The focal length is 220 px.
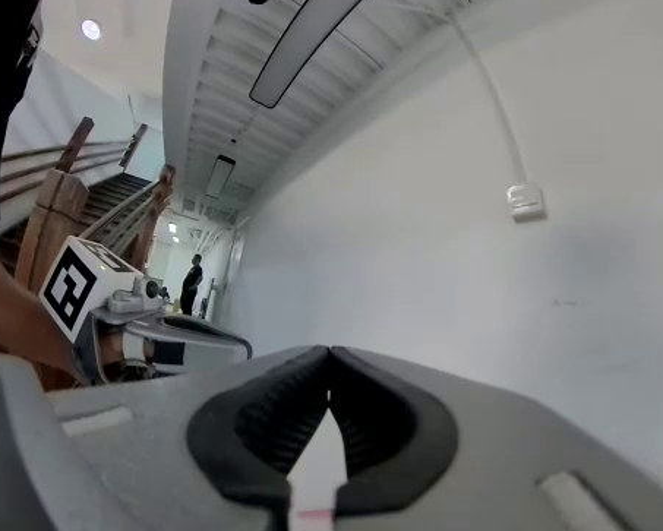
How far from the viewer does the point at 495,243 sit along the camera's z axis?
0.562 m

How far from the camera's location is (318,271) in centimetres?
132.2

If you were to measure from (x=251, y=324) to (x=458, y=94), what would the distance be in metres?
2.370

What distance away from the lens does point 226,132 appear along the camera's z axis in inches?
82.06

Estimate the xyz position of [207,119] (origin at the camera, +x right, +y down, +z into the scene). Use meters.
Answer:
(-1.357, -1.540, 1.869)

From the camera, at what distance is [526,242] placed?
1.606 ft

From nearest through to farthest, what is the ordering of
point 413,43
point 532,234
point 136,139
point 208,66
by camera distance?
point 532,234, point 413,43, point 208,66, point 136,139

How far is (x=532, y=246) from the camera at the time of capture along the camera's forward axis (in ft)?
1.560

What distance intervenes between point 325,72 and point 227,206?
3.282 metres

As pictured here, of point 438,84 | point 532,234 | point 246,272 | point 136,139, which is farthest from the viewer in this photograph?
point 136,139

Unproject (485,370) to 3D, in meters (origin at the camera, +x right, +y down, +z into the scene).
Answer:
(0.418, 0.301, 0.520)

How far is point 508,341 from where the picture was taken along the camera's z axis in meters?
0.489

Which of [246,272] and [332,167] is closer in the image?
[332,167]

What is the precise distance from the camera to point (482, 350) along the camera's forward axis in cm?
54.2

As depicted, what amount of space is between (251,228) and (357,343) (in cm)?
259.3

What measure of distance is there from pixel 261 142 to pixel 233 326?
2.290 m

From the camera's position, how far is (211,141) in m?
2.241

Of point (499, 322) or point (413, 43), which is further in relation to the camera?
point (413, 43)

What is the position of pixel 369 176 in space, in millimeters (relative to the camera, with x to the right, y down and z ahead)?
(206, -475, 1108)

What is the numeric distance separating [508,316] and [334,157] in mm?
1421

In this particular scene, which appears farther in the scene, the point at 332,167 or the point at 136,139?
the point at 136,139

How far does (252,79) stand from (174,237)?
4.591 m

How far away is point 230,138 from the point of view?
2.183m
